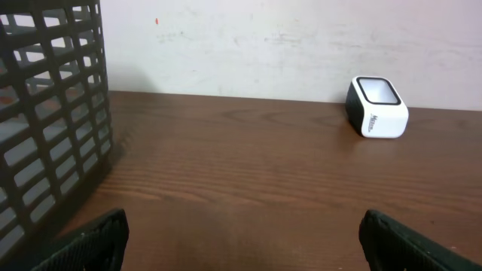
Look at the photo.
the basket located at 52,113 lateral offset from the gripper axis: 6.9 inches to the left
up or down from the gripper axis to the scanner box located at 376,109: down
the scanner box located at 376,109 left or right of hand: right
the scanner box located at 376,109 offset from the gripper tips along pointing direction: 14.2 inches
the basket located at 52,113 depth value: 8.7 inches
